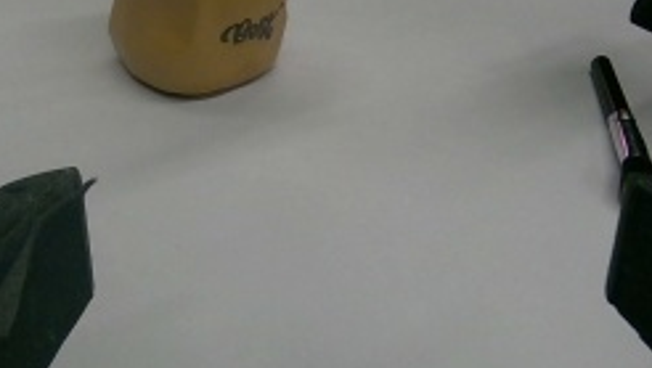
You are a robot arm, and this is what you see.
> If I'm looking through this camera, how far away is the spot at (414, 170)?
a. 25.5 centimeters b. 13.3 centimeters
a
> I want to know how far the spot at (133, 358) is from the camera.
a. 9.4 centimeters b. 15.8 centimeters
b
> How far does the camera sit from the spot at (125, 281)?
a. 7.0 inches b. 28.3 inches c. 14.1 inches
a
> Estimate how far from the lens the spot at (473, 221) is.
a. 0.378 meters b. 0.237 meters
b
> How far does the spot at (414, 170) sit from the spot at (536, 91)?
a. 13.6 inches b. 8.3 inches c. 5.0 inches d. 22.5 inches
c
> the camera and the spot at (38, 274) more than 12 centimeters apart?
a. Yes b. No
b
